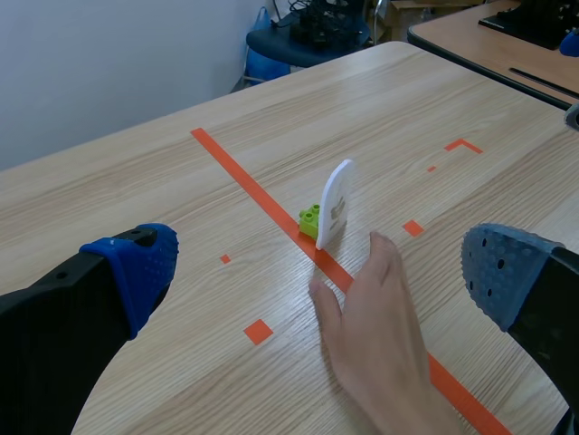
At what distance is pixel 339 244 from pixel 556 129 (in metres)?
0.45

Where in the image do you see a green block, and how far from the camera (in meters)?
(309,220), 0.389 meters

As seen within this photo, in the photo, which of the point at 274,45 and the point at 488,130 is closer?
the point at 488,130

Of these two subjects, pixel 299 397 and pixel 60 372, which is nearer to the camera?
pixel 60 372

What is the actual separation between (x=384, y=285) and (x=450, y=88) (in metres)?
0.49

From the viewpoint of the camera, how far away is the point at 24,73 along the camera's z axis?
915 mm

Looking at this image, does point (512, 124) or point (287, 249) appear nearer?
point (287, 249)

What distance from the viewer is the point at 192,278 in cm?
36.1

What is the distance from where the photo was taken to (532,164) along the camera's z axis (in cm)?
50.3

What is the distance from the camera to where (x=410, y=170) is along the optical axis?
482 millimetres

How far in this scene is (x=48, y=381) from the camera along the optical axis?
0.07m

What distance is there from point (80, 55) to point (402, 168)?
1017mm

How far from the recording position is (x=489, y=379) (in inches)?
11.91

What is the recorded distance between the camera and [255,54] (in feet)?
5.60

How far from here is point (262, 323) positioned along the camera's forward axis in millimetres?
331

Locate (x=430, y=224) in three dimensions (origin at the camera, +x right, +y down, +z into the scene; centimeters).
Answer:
(16.2, 0.0, 41.8)

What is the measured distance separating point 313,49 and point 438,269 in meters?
1.36

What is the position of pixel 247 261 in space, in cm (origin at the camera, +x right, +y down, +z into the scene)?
(-4.8, 3.9, 37.6)
